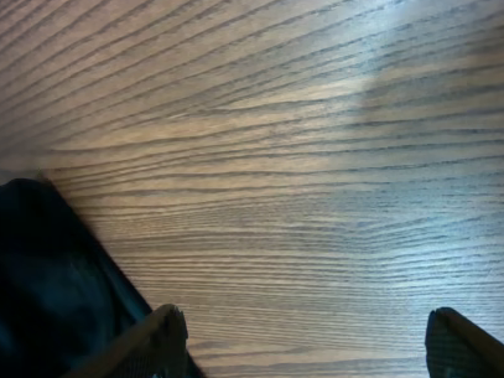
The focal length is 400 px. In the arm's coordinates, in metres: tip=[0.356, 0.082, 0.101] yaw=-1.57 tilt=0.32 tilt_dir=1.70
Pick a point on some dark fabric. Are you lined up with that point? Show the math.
Dark fabric: pixel (40, 300)
Where the gripper would land: (378, 154)
Error right in the picture ≈ -0.215 m
Error up in the picture ≈ -0.122 m
Picture right, in the arm's axes = (cos(yaw), sin(yaw)) = (cos(-1.57), sin(-1.57)) = (0.001, -1.000)
Picture up, in the arm's axes = (-sin(yaw), cos(yaw)) = (1.000, 0.001)
Move = error right × picture right + error up × picture up = -0.215 × (0.001, -1.000) + (-0.122) × (1.000, 0.001) = (-0.122, 0.215) m
Goal = tip + move = (0.356, 0.082) + (-0.122, 0.215) = (0.234, 0.297) m
Length of the move = √((-0.122)² + 0.215²) = 0.247 m
Lined up (within 0.02 m)? 0.247 ≥ 0.02, so no
